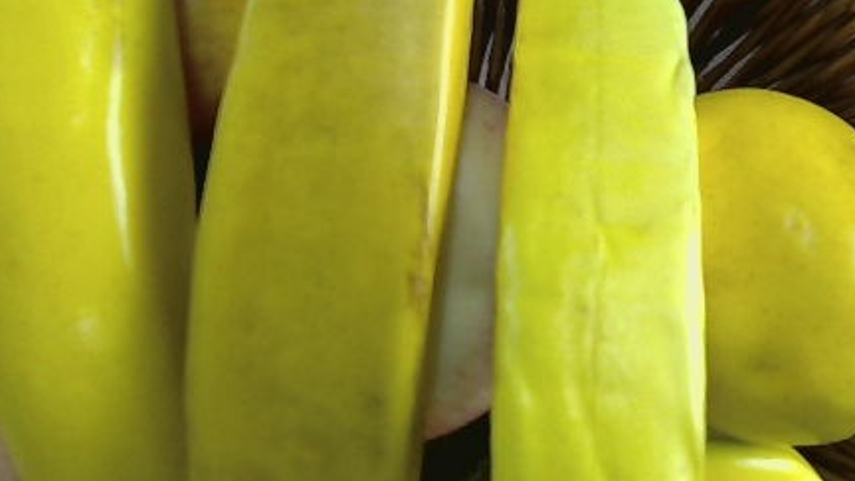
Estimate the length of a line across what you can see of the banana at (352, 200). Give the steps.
True size ~ 3.8 cm
Edges: (207, 184), (443, 211)
Apparent size = sqrt((443 - 207)**2 + (211 - 184)**2) = 238 px
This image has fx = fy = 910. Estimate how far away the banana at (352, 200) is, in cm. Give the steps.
Distance = focal length * true size / apparent size = 910 * 3.8 / 238 = 14.5 cm
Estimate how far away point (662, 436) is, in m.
0.134
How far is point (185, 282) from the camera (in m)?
0.161
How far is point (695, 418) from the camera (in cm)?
13.7
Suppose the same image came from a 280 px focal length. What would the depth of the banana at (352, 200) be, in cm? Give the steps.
Distance = focal length * true size / apparent size = 280 * 3.8 / 238 = 4.5 cm
